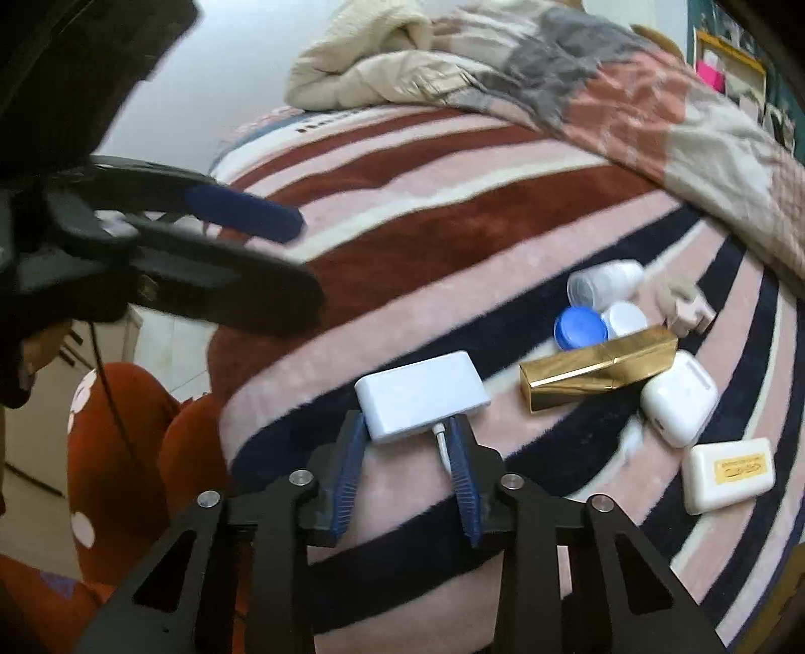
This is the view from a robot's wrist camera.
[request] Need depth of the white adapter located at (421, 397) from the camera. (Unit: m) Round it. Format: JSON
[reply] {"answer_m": 0.12}
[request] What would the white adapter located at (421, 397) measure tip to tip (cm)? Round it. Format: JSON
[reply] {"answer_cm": 5}
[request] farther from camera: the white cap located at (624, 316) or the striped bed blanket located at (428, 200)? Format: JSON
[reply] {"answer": "striped bed blanket"}
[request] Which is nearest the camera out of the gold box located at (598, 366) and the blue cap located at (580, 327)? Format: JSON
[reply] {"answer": "gold box"}
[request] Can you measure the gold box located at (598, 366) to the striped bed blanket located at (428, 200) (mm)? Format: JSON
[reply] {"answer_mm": 181}
